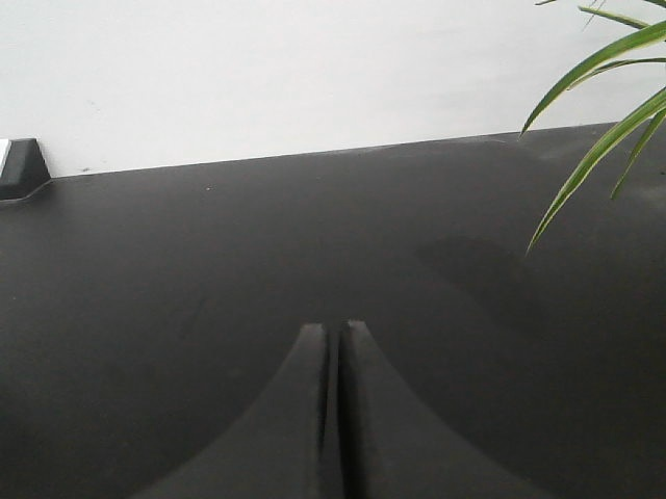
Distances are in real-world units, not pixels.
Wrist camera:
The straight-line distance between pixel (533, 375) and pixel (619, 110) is 686 mm.
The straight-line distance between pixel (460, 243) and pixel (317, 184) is 252 mm.
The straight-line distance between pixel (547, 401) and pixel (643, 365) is 79 mm.
